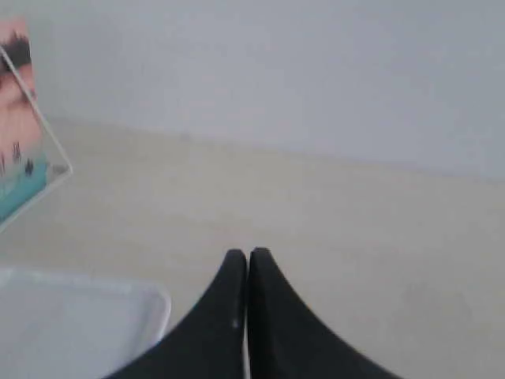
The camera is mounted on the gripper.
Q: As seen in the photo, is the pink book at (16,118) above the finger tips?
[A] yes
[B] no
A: A
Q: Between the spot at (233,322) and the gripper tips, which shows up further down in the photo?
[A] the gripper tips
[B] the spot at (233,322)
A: B
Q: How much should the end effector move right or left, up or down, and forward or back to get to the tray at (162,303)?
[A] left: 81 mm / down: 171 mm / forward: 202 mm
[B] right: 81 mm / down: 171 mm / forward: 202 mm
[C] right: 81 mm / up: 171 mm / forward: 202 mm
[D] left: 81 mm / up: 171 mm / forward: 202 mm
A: A
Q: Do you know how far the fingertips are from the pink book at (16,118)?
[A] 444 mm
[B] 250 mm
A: A
